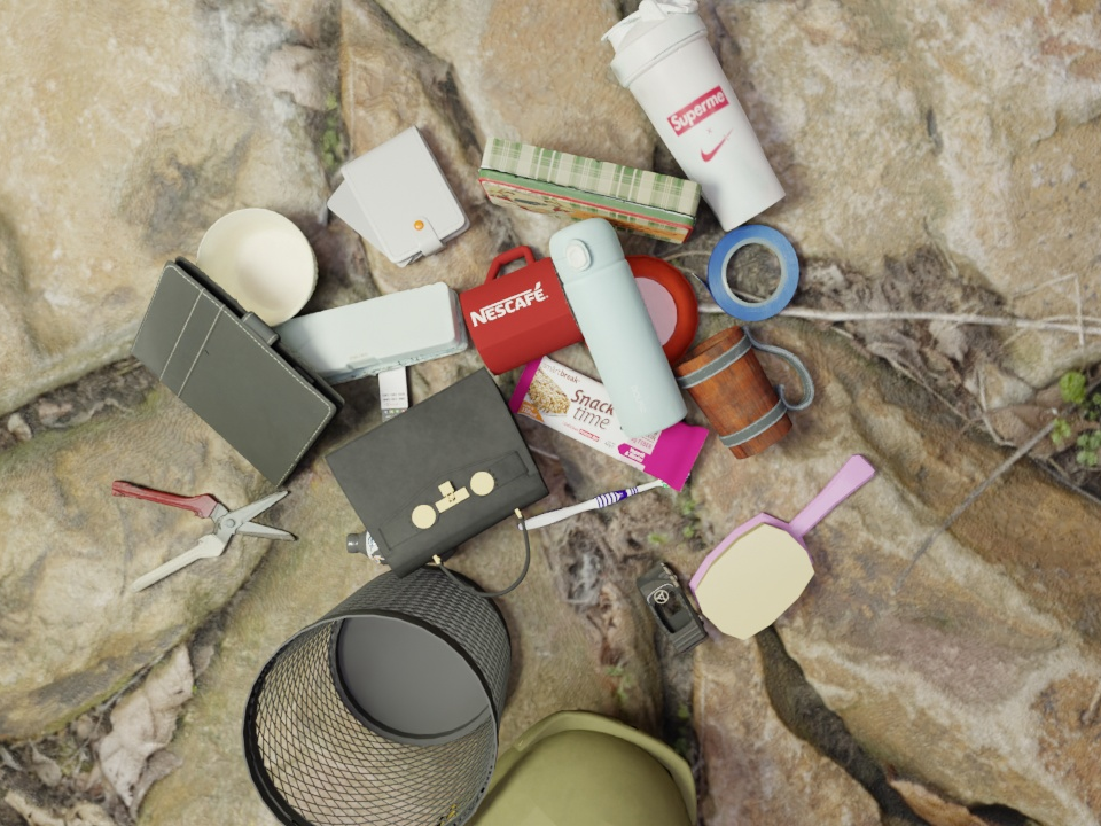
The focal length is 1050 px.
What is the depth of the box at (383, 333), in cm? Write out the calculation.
Edge pixels: (283, 348), (460, 305)
True size ~ 18.1 cm
Size in pixels = sqrt((460 - 283)**2 + (348 - 305)**2) = 182 px
Depth = focal length * true size / size in pixels = 1050 * 18.1 / 182 = 104.4 cm
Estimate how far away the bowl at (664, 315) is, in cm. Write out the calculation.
Edge pixels: (634, 254), (678, 363)
True size ~ 11.7 cm
Size in pixels = sqrt((678 - 634)**2 + (363 - 254)**2) = 118 px
Depth = focal length * true size / size in pixels = 1050 * 11.7 / 118 = 104.1 cm
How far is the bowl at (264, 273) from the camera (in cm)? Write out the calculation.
Edge pixels: (216, 220), (308, 302)
True size ~ 12.2 cm
Size in pixels = sqrt((308 - 216)**2 + (302 - 220)**2) = 123 px
Depth = focal length * true size / size in pixels = 1050 * 12.2 / 123 = 104.1 cm
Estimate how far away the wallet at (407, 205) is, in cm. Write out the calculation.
Edge pixels: (369, 150), (429, 255)
True size ~ 12.0 cm
Size in pixels = sqrt((429 - 369)**2 + (255 - 150)**2) = 121 px
Depth = focal length * true size / size in pixels = 1050 * 12.0 / 121 = 104.1 cm
